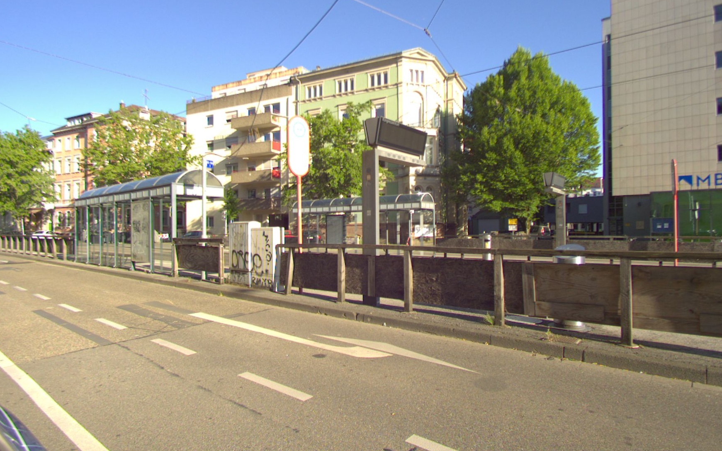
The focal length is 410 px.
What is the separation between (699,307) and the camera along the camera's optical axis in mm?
4374

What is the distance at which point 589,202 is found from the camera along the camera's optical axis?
6539cm

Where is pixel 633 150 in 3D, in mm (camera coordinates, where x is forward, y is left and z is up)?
(33859, -21612, 5774)

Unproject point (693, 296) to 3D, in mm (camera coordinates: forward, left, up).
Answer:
(4400, -3398, -708)

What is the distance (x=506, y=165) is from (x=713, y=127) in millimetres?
13960

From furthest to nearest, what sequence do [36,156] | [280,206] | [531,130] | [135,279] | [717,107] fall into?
[36,156] → [280,206] → [717,107] → [531,130] → [135,279]

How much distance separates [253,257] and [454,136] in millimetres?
35149

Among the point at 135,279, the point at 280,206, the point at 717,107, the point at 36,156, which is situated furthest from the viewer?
the point at 36,156

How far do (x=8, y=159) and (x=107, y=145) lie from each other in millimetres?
18712

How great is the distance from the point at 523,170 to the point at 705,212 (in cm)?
1500

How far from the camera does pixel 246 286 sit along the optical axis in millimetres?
9163

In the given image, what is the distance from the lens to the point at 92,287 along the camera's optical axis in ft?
33.8

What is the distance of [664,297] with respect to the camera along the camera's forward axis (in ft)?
15.0

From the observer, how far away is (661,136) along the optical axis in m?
32.7

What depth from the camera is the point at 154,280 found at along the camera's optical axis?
1088 centimetres

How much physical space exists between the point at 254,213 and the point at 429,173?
18.6 m

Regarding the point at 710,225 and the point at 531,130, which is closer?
the point at 531,130

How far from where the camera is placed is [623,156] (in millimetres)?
34295

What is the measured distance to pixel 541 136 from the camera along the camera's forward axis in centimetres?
2851

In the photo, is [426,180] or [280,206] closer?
[426,180]

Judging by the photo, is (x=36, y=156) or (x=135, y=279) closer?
(x=135, y=279)

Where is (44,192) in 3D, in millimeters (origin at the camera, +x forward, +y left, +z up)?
(51902, 41124, 4150)

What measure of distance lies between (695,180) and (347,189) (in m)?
25.9
